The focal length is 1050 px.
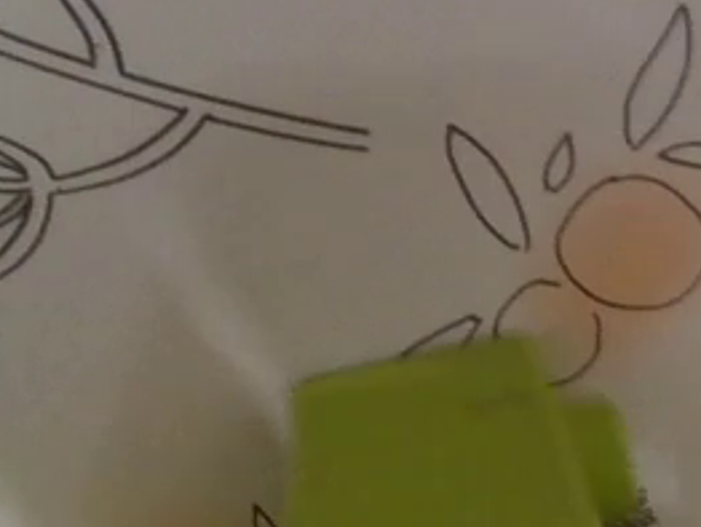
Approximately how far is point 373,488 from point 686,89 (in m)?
0.036

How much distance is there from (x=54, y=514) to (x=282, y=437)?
0.019 m

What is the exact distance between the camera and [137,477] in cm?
8.5

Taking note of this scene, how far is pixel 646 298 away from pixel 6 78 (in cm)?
4.9

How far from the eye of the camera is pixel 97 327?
79 millimetres

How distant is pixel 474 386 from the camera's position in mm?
77

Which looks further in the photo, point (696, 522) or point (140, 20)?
point (696, 522)

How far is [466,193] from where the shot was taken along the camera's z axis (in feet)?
0.250

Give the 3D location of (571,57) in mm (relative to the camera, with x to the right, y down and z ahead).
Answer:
(16, -14, 72)

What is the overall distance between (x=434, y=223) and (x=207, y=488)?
0.095 ft

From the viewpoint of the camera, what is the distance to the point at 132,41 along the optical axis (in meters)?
0.070

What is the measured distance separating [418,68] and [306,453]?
0.028 meters

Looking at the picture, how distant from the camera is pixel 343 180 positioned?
75 millimetres

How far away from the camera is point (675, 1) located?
0.071 m

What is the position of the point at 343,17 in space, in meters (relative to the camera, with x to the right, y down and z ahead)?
(0.000, -0.016, 0.070)

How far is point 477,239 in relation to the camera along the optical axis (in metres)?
0.078

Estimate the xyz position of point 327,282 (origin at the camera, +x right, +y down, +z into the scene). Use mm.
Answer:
(-1, 1, 79)

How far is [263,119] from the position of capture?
73 mm
